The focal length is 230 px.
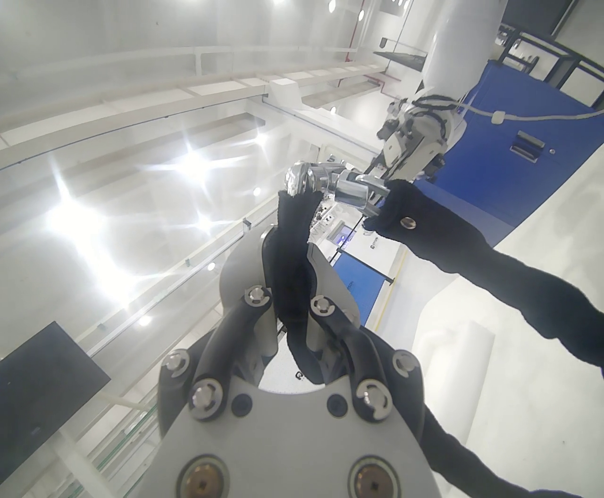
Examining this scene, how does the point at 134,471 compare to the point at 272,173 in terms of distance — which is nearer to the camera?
the point at 134,471

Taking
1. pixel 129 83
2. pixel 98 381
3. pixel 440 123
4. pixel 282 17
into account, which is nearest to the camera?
pixel 440 123

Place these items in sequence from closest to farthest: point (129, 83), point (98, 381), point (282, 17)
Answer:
1. point (98, 381)
2. point (129, 83)
3. point (282, 17)

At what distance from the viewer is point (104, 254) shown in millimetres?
3352

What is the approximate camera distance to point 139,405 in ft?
12.388

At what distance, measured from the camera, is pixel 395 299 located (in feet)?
11.754

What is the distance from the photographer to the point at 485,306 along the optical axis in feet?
1.405

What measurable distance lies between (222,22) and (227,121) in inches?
64.26

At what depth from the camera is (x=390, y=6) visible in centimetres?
479.7

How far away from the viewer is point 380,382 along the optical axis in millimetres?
64

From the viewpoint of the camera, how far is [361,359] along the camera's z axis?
0.071m

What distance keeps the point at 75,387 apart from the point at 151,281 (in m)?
1.843

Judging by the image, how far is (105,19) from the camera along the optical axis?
249.4 centimetres

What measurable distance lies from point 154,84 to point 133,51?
1.594 ft

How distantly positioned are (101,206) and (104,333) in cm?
194.9

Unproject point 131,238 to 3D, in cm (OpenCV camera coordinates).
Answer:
(-262.9, -19.0, 360.3)

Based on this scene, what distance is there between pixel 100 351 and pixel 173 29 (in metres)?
5.011

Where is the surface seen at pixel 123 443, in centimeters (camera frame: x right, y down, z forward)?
(-282.9, 323.9, 346.2)

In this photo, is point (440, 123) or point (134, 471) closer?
point (440, 123)

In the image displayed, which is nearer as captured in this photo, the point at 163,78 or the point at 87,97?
the point at 87,97

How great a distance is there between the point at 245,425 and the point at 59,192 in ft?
14.277

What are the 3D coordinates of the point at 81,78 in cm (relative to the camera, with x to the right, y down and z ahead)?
(-285.0, -230.4, 273.6)

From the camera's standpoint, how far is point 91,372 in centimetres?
259.8
